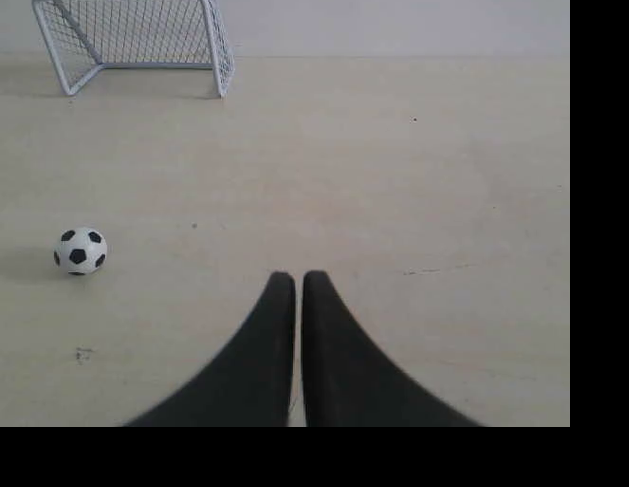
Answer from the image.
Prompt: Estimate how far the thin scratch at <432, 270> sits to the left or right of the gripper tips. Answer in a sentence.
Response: The lateral shift required before the jaws line up with the thin scratch at <432, 270> is 98 millimeters to the right.

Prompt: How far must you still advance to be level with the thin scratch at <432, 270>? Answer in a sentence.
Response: Looking down the gripper's axis, the fingertips are behind the thin scratch at <432, 270> by 195 millimeters.

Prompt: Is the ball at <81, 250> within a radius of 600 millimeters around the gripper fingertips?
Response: yes

